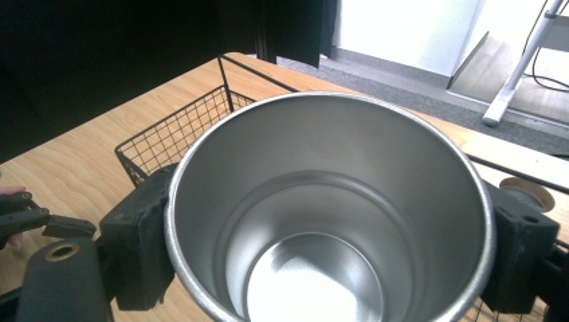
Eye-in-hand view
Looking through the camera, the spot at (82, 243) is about 6.1 cm away.
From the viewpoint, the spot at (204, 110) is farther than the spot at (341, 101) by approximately 36.2 cm.
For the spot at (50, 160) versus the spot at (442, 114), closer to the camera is the spot at (50, 160).
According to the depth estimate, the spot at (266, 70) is 55.5 cm from the camera.
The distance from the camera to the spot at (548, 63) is 183.5 cm.
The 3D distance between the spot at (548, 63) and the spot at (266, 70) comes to 217.7 cm.
